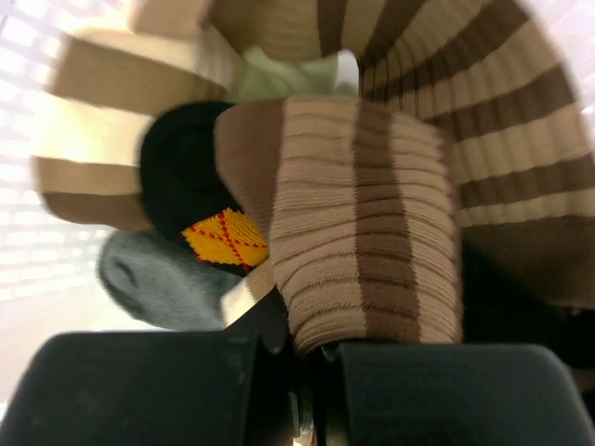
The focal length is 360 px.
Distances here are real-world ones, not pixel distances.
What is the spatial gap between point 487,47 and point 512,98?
0.69 inches

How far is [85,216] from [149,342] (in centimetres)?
15.4

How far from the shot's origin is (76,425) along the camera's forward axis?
30 millimetres

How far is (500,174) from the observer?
110 millimetres

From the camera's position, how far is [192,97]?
5.87 inches

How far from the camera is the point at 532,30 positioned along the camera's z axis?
10.0 cm

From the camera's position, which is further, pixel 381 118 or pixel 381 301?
pixel 381 118

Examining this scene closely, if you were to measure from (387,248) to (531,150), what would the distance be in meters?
0.060

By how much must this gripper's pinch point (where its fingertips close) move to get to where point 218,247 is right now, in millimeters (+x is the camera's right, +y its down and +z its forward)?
(-36, -9, 2)

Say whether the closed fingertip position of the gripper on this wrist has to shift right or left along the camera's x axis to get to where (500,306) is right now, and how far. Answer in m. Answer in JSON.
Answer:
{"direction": "right", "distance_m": 0.059}

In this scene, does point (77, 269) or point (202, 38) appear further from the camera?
point (77, 269)

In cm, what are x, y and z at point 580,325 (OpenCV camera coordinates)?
(8.2, 3.0, 10.5)

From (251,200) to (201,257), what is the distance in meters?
0.066

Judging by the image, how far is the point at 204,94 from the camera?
152mm

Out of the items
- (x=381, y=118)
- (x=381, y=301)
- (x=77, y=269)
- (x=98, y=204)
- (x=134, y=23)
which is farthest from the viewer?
(x=77, y=269)

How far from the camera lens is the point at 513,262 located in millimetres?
118

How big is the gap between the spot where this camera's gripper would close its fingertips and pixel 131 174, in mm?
83

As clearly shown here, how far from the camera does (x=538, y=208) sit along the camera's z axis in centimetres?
10.9

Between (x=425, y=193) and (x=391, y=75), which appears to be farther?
(x=391, y=75)

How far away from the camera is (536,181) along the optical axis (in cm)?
10.6

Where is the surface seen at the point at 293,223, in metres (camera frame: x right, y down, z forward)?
(-0.002, 0.000, 0.089)

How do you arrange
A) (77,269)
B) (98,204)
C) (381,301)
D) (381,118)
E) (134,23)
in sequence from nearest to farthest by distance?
(381,301), (381,118), (134,23), (98,204), (77,269)

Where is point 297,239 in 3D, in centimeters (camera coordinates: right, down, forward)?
(-0.1, 0.4, 8.7)

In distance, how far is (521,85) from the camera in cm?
10.4

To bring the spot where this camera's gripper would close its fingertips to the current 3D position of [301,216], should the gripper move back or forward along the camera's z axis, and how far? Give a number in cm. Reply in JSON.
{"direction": "back", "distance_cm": 6.0}

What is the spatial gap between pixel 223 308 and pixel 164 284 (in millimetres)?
36

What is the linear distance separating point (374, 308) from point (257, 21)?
0.399 feet
